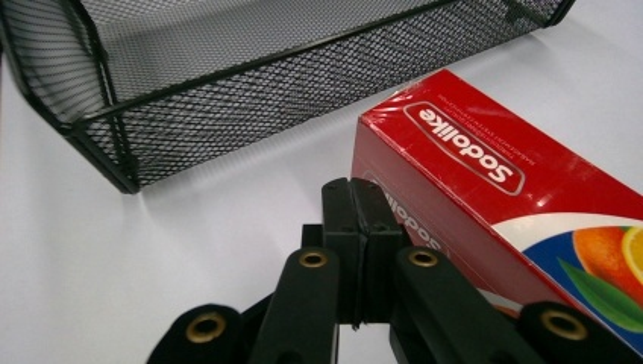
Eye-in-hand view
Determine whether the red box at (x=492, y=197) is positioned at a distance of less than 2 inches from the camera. no
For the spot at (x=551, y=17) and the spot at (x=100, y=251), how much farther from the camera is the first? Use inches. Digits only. 2.6
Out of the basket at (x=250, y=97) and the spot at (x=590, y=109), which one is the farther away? spot at (x=590, y=109)
